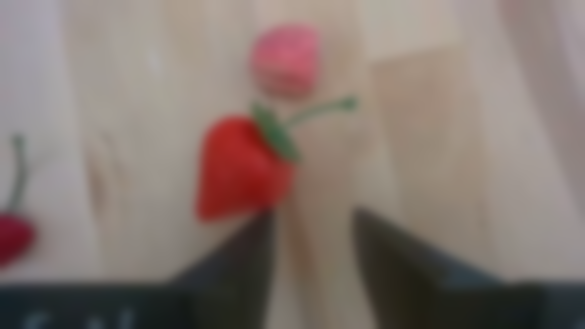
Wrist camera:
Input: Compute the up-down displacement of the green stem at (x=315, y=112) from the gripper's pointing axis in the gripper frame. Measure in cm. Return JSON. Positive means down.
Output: {"down_cm": -3.1}
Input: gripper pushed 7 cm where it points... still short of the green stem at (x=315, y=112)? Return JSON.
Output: {"answer": false}
